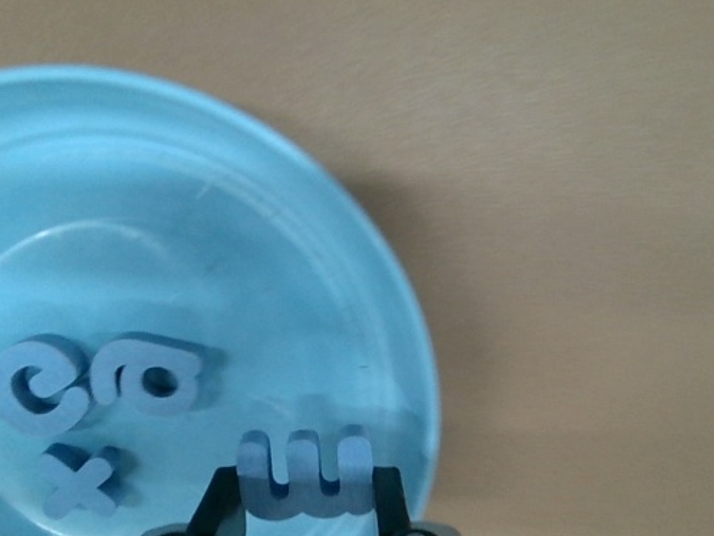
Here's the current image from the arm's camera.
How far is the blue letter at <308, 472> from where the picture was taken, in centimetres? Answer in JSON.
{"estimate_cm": 14.3}
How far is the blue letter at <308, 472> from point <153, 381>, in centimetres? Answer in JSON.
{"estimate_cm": 6.1}
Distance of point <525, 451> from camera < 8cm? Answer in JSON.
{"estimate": false}
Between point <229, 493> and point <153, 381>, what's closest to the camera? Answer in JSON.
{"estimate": "point <229, 493>"}
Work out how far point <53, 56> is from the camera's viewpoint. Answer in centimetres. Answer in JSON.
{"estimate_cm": 16.1}
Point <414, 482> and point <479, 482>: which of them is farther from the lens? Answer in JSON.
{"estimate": "point <479, 482>"}
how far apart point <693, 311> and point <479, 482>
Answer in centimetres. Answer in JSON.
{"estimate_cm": 9.1}
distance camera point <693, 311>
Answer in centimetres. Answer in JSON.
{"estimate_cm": 18.3}
